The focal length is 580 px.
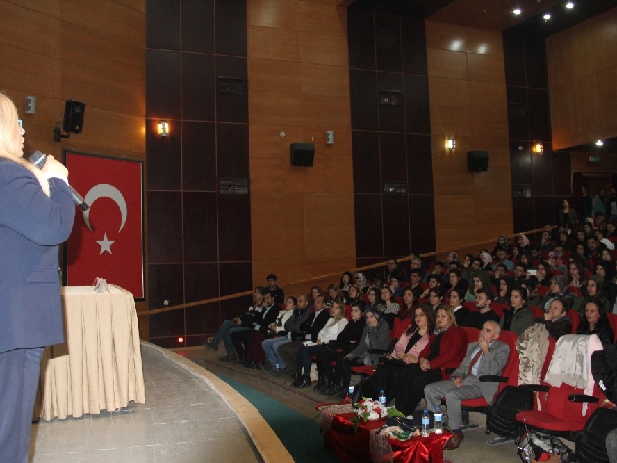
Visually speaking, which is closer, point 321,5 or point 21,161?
point 21,161

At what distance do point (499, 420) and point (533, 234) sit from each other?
30.1ft

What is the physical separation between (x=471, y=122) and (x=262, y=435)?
10583mm

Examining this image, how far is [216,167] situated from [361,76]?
351 centimetres

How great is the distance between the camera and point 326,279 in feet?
35.7

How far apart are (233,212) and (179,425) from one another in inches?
284

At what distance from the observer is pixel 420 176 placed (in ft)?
39.0

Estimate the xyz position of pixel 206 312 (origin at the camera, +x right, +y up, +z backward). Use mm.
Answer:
(-1780, -1405, -10040)

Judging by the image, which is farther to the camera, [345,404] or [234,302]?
[234,302]

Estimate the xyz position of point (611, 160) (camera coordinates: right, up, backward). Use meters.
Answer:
(7.12, 1.67, -13.79)

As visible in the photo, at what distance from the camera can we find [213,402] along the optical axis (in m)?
3.88

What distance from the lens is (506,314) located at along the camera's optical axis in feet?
20.0

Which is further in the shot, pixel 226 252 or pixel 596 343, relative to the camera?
pixel 226 252

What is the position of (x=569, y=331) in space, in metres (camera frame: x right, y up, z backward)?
(2.25, -0.86, -5.05)

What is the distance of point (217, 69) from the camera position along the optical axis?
10.4 metres

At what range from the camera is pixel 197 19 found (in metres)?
10.3

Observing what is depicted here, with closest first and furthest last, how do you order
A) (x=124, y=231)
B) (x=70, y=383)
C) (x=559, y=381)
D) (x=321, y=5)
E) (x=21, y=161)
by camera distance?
(x=21, y=161)
(x=70, y=383)
(x=559, y=381)
(x=124, y=231)
(x=321, y=5)

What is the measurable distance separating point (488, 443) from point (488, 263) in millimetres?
6123

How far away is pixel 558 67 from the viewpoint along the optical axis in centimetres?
1310

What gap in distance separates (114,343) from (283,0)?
9.10m

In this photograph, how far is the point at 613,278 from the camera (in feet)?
22.7

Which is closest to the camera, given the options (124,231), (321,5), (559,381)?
(559,381)

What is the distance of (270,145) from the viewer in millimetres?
10698
